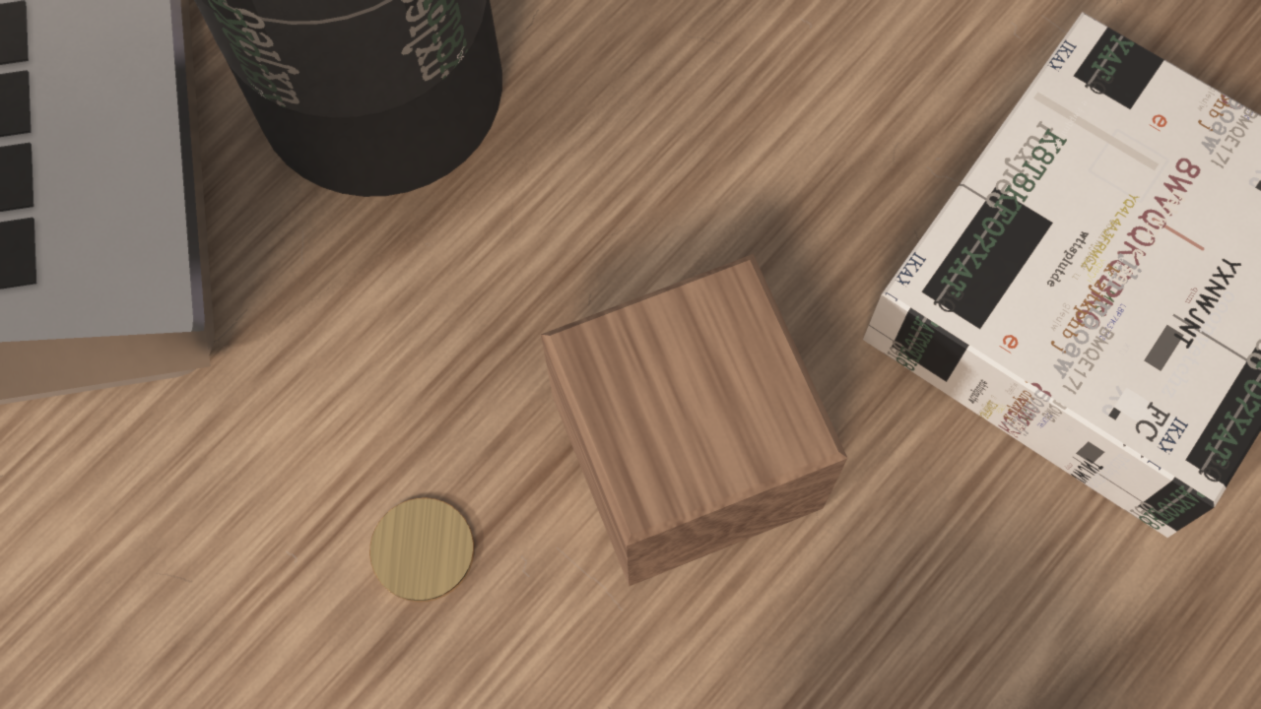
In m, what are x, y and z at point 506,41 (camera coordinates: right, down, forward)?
(-0.030, -0.076, 0.371)

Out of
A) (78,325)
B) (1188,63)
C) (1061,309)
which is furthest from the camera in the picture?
(1188,63)

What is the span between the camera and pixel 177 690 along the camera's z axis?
1.054 feet

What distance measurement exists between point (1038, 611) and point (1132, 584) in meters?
0.021

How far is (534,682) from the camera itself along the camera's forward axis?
12.64 inches

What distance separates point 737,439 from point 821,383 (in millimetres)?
57

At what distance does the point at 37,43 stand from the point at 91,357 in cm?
13.8

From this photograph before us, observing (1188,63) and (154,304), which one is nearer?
(154,304)

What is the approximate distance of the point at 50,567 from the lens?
1.083 ft

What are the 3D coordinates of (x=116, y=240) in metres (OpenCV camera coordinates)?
(-0.116, -0.026, 0.342)

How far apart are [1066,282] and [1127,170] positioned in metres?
0.030

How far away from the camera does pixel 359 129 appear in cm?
32.6

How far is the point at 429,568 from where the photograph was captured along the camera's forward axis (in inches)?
12.88

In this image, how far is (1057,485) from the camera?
334 mm

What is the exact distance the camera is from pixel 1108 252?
1.047ft

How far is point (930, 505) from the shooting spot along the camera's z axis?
33.3 centimetres
